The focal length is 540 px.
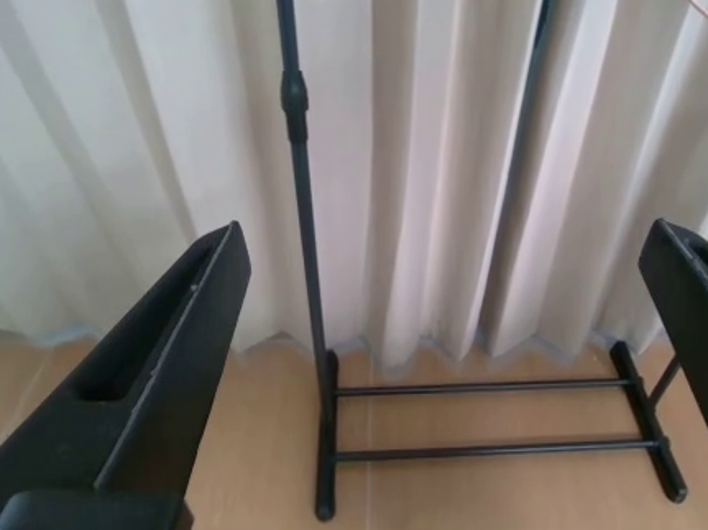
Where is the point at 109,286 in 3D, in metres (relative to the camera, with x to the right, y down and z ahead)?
(-0.568, 0.049, 1.317)

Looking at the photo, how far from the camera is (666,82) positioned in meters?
0.827

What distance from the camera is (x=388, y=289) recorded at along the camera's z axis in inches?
46.46

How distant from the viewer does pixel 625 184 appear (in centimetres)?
96.6

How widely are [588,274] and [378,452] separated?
0.617m

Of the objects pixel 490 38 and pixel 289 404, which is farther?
pixel 289 404

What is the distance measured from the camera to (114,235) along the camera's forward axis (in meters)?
1.181

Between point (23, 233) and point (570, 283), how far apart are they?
3.918 ft

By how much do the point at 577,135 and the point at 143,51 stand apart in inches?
28.80

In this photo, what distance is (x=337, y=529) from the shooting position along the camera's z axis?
1121 mm

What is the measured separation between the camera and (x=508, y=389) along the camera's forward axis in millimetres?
1315

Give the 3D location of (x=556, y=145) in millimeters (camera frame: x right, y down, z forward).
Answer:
(360, -214, 924)

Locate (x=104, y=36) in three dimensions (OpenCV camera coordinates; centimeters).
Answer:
(-38.2, -35.3, 86.4)

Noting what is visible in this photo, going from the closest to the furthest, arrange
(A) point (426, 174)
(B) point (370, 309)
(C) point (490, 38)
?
(C) point (490, 38)
(A) point (426, 174)
(B) point (370, 309)

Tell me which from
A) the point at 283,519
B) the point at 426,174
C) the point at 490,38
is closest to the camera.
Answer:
the point at 490,38

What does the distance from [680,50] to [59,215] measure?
46.75 inches

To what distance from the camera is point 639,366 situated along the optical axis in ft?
4.419

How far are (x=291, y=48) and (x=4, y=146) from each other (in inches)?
26.66

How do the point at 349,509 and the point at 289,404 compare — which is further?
the point at 289,404

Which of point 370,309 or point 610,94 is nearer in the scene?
point 610,94

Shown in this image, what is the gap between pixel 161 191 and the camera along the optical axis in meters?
1.082

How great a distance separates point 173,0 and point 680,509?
1.356 meters

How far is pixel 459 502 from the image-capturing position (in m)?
1.136
